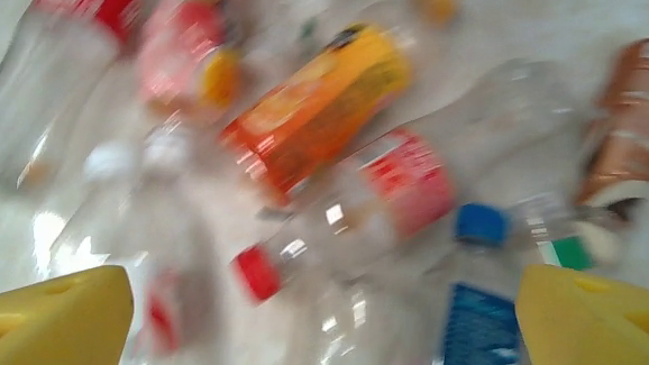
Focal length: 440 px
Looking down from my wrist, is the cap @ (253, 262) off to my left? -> yes
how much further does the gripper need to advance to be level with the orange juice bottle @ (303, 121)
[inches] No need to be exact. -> around 7 inches
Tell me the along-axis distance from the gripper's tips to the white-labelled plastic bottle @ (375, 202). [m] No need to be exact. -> around 0.13 metres
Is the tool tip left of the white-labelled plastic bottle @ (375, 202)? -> yes
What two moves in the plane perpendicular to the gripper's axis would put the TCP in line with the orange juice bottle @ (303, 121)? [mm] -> left: 11 millimetres, down: 42 millimetres
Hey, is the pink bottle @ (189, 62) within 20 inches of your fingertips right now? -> yes
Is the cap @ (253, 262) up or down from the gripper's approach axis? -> down
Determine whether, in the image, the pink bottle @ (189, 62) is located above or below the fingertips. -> above
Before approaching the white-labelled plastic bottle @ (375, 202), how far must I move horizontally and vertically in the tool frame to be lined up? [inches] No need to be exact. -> right: 1 inch, then down: 3 inches
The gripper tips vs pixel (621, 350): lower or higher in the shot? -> higher
